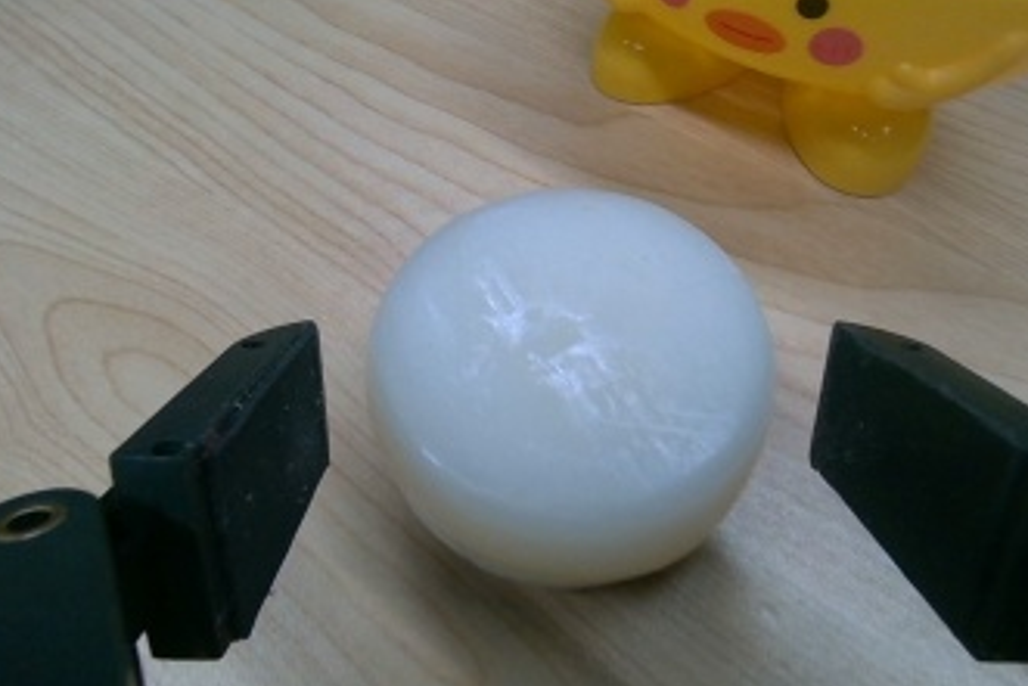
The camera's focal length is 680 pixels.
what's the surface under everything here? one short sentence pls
It's a light surface with a visible wood grain.
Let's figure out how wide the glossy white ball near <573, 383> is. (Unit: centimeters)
Looks like 6.1 centimetres.
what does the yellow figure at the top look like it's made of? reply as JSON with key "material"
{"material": "shiny plastic or similar"}
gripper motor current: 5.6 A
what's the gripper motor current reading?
5.6 A
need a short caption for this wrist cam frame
Round white object between gripper jaws
